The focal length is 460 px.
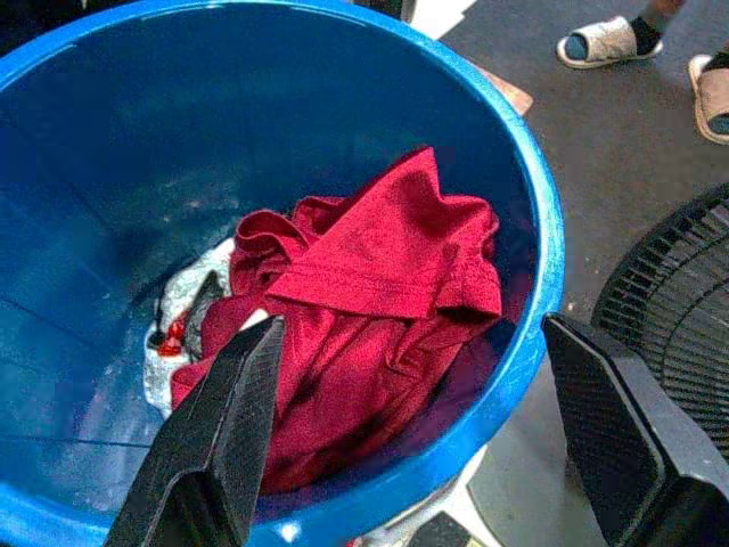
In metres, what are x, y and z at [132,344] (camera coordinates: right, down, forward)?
(-0.201, 0.064, 0.404)

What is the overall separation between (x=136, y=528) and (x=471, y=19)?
131.4cm

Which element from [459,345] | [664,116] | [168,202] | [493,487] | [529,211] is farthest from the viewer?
[664,116]

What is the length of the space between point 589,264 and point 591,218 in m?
0.11

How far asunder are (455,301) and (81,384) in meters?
0.26

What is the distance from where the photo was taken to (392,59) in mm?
290

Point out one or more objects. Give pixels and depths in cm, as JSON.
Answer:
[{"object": "red garment", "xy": [376, 309], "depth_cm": 25.5}]

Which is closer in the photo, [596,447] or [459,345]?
[596,447]

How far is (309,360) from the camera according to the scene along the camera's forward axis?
24.3cm

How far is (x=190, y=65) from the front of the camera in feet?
0.99

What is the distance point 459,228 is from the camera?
0.860 ft

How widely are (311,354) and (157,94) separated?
20.3 cm

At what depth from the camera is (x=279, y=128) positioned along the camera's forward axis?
0.36 m

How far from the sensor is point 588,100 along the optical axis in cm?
105.0

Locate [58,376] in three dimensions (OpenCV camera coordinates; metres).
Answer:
(-0.190, 0.065, 0.289)

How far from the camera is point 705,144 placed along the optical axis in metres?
1.01

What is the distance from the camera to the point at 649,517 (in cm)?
7.0

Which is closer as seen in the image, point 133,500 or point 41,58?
point 133,500
